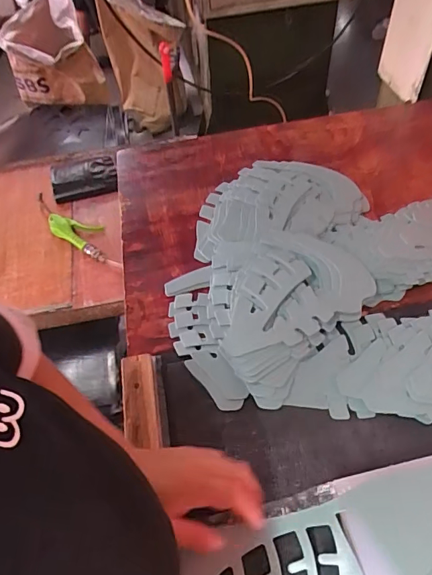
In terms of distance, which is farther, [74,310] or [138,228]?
[74,310]

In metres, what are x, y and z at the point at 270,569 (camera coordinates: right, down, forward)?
(0.045, 0.233, 0.373)

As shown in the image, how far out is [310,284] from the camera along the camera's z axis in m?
0.518

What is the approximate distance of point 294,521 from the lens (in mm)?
387

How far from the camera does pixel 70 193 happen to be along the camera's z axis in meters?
1.042

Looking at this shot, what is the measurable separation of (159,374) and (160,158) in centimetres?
40.7

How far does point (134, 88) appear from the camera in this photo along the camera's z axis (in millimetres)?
2569

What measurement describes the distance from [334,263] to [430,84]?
1.612 feet

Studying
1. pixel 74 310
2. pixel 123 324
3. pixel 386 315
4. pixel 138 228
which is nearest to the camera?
pixel 386 315

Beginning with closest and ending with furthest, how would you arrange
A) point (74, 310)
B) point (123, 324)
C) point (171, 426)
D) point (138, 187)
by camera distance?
point (171, 426) < point (138, 187) < point (74, 310) < point (123, 324)

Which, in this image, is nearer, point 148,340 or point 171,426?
point 171,426

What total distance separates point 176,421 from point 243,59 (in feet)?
5.637

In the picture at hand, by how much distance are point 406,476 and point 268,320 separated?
19.6cm

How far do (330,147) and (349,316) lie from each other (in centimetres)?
35.0

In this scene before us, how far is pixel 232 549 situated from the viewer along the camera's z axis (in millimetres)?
377

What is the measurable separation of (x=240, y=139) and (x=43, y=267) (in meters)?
0.469

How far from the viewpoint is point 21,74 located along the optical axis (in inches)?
82.01

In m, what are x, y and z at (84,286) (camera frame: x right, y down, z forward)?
(-0.259, -0.002, 0.893)

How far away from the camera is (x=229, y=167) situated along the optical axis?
71.3 cm

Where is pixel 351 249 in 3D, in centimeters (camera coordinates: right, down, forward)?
(16.8, -4.7, 56.2)

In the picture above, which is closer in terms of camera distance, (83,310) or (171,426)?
(171,426)

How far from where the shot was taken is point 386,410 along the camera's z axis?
1.462 ft

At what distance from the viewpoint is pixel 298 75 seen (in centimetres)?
187.2
